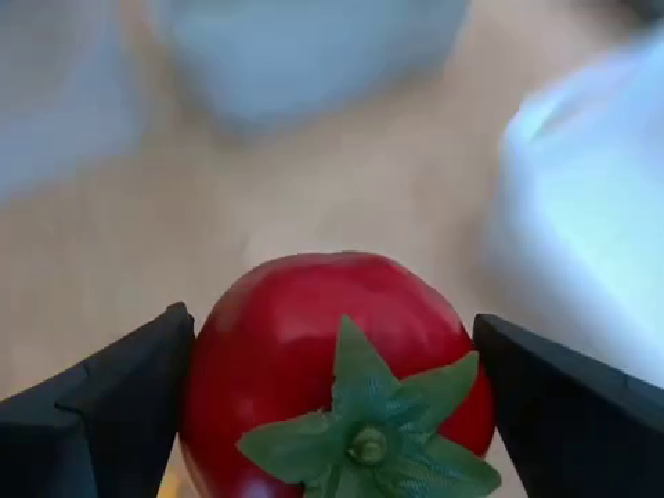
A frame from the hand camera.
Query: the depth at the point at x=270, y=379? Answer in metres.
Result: approximately 0.078 m
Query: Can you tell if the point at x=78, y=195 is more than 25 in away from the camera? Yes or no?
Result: no
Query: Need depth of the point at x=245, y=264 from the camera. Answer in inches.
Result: approximately 10.1 in
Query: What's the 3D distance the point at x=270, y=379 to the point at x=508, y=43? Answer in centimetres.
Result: approximately 33.3 cm
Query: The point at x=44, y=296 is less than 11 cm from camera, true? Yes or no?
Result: no
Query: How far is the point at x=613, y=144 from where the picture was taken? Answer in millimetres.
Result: approximately 278 mm
